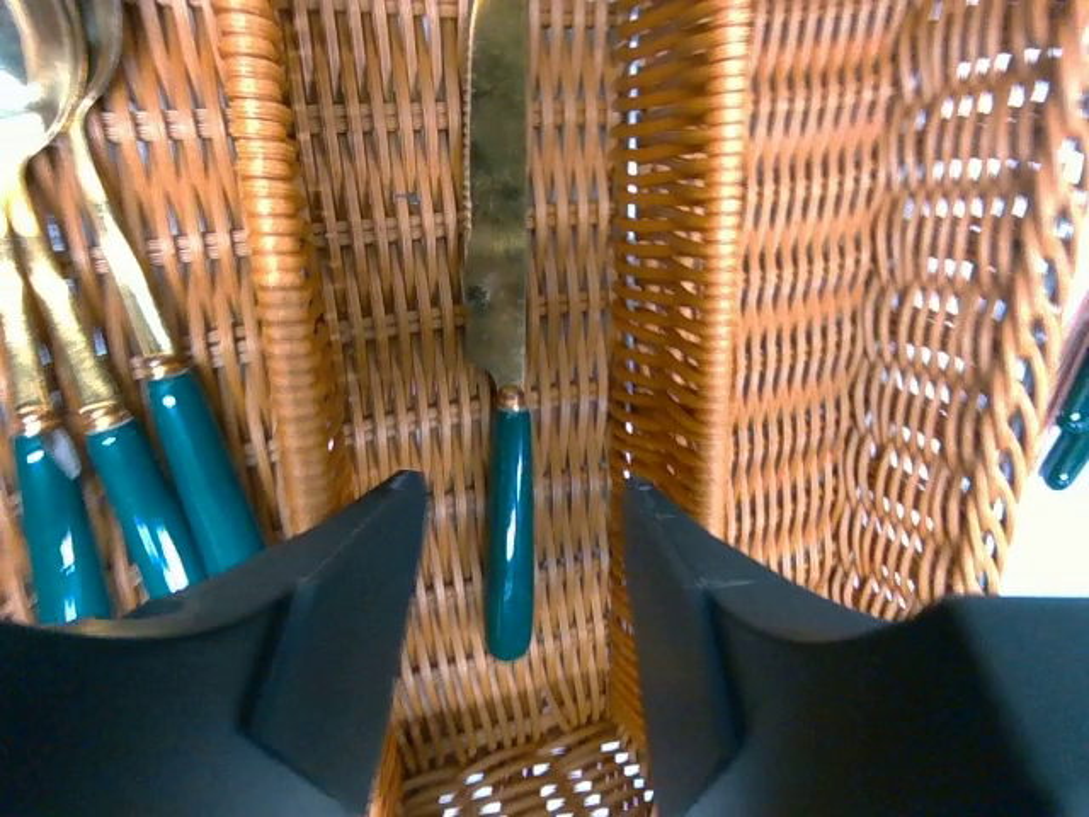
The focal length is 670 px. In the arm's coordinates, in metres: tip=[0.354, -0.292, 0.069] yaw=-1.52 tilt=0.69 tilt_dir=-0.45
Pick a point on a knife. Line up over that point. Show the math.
Knife: pixel (494, 140)
Spot straight below the gripper: (470, 436)
Error right in the picture ≈ 0.006 m
Error up in the picture ≈ 0.076 m
Picture right, in the arm's axes = (cos(yaw), sin(yaw)) = (cos(-1.52), sin(-1.52)) = (0.051, -0.999)
Picture up, in the arm's axes = (-sin(yaw), cos(yaw)) = (0.999, 0.051)
Move = error right × picture right + error up × picture up = 0.006 × (0.051, -0.999) + 0.076 × (0.999, 0.051) = (0.076, -0.002) m
Target = tip + move = (0.354, -0.292) + (0.076, -0.002) = (0.430, -0.294) m
Distance to move = √(0.076² + (-0.002)²) = 0.076 m
Lined up before the move (within 0.02 m)? 0.076 ≥ 0.02, so no
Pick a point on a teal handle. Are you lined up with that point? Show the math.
Teal handle: pixel (206, 480)
Spot straight below the gripper: (470, 436)
Error right in the picture ≈ -0.065 m
Error up in the picture ≈ -0.001 m
Picture right, in the arm's axes = (cos(yaw), sin(yaw)) = (cos(-1.52), sin(-1.52)) = (0.051, -0.999)
Picture up, in the arm's axes = (-sin(yaw), cos(yaw)) = (0.999, 0.051)
Move = error right × picture right + error up × picture up = -0.065 × (0.051, -0.999) + (-0.001) × (0.999, 0.051) = (-0.004, 0.065) m
Target = tip + move = (0.354, -0.292) + (-0.004, 0.065) = (0.350, -0.227) m
Distance to move = √((-0.004)² + 0.065²) = 0.065 m
Lined up (within 0.02 m)? 0.065 ≥ 0.02, so no
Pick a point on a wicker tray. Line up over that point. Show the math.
Wicker tray: pixel (838, 268)
Spot straight below the gripper: (470, 436)
Error right in the picture ≈ 0.117 m
Error up in the picture ≈ 0.044 m
Picture right, in the arm's axes = (cos(yaw), sin(yaw)) = (cos(-1.52), sin(-1.52)) = (0.051, -0.999)
Picture up, in the arm's axes = (-sin(yaw), cos(yaw)) = (0.999, 0.051)
Move = error right × picture right + error up × picture up = 0.117 × (0.051, -0.999) + 0.044 × (0.999, 0.051) = (0.050, -0.115) m
Target = tip + move = (0.354, -0.292) + (0.050, -0.115) = (0.404, -0.407) m
Distance to move = √(0.050² + (-0.115)²) = 0.125 m
Lined up before the move (within 0.02 m)? 0.125 ≥ 0.02, so no
